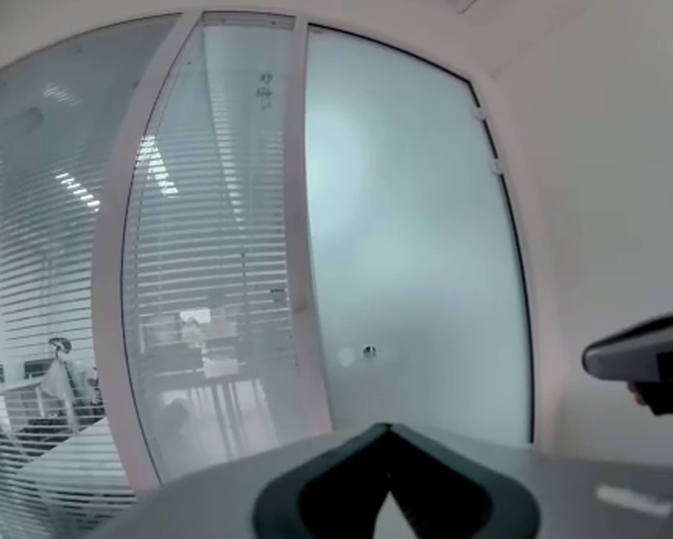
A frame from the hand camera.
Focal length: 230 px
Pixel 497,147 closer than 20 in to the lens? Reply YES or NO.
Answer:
NO.
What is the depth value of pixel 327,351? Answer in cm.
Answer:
Maybe 51.2 cm.
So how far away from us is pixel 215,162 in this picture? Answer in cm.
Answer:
Roughly 51.9 cm from the viewpoint.
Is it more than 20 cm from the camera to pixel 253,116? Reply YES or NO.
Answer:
YES.
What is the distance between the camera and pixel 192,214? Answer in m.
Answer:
About 0.480 m from the camera.
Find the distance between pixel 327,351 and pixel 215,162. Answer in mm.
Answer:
~510 mm
